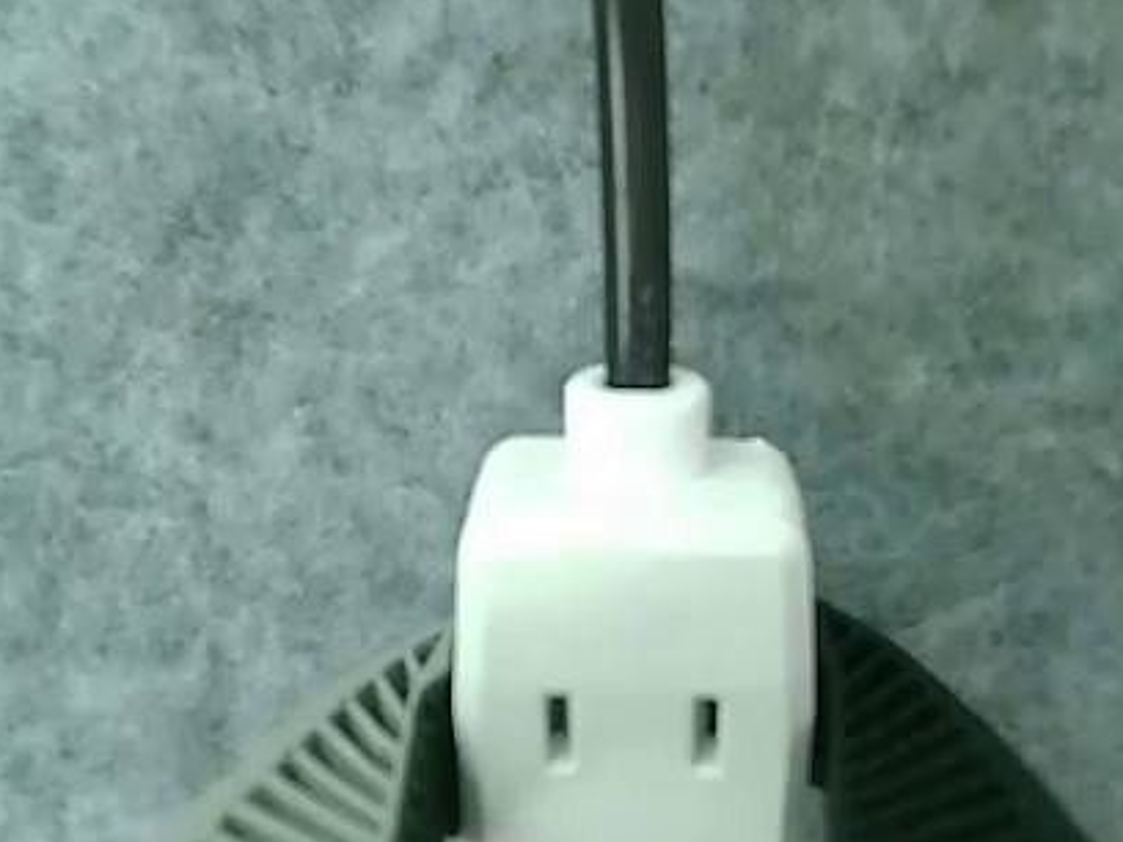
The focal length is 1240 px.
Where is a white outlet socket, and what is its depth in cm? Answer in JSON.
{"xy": [634, 568], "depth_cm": 9.9}
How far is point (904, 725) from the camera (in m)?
0.10
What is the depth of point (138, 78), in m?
0.13
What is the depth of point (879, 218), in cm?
13.9
